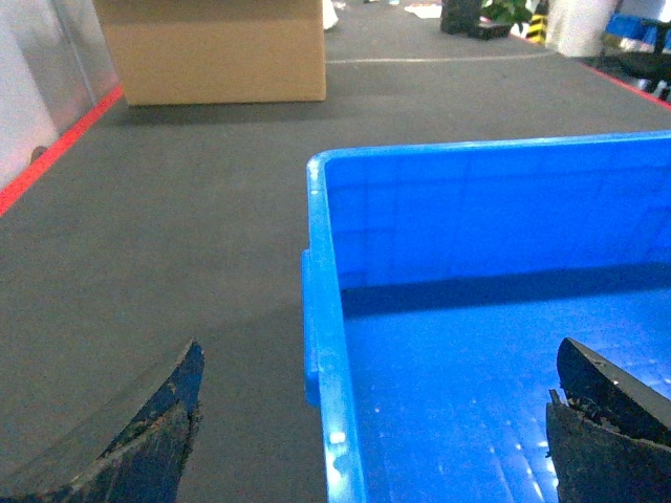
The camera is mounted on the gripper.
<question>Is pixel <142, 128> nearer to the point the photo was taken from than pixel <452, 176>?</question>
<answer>nope</answer>
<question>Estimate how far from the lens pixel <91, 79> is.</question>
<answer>103.0 centimetres</answer>
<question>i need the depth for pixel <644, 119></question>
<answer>90.3 centimetres</answer>
